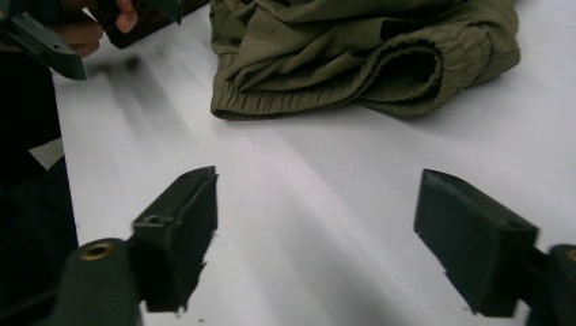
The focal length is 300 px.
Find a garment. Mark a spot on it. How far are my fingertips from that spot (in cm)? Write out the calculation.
Where the fingertips would meet: pixel (310, 186), depth ≈ 11.2 cm
Garment: pixel (360, 55), depth ≈ 15.6 cm
Ahead = object depth - fingertip depth = 15.6 - 11.2 = 4.4 cm
Right of the fingertips ≈ 3.0 cm
Down from the fingertips ≈ -6.6 cm
Distance = √(ahead² + right² + down²) = √(4.4² + 3.0² + (-6.6)²) = 8.5 cm
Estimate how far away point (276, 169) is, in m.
0.183
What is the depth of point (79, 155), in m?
0.240
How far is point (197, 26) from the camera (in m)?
0.322
